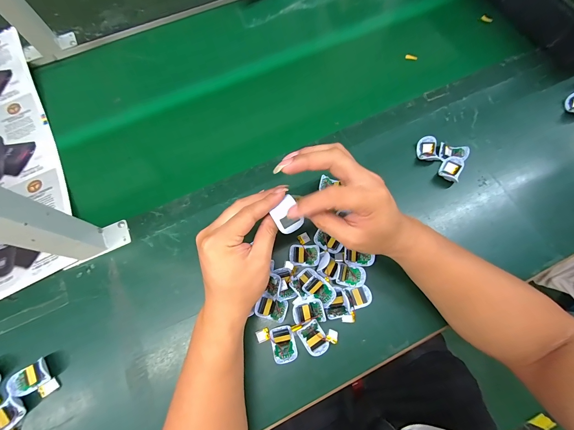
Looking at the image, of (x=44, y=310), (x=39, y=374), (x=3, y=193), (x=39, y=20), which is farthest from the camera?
(x=39, y=20)

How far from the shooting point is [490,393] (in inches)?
18.45

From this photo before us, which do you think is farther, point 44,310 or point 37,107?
point 37,107

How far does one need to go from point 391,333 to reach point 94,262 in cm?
42.7

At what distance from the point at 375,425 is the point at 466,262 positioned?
1.001 ft

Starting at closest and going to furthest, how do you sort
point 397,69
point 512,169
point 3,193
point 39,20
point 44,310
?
point 3,193 → point 44,310 → point 512,169 → point 39,20 → point 397,69

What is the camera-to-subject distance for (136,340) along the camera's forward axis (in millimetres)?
345

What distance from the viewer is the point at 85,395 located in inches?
12.92

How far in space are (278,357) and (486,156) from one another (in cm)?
44.7

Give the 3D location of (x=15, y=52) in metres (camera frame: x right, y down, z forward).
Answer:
(-0.533, -0.318, 0.508)

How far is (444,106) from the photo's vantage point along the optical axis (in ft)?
1.51

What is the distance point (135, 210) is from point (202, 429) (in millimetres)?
455

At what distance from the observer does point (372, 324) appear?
13.57 inches

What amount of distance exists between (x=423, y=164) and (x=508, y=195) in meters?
0.14

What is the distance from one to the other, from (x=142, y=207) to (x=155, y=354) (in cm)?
34.4

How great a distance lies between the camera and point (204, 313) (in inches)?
10.63

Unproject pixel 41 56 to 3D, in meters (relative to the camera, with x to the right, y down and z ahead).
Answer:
(-0.479, -0.309, 0.506)

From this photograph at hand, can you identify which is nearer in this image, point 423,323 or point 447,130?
point 423,323

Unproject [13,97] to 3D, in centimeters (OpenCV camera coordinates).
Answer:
(-50.5, -21.6, 47.7)

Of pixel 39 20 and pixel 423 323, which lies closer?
pixel 423 323

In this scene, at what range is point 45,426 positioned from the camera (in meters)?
0.32

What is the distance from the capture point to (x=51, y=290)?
1.192 ft

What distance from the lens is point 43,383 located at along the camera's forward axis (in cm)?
32.2
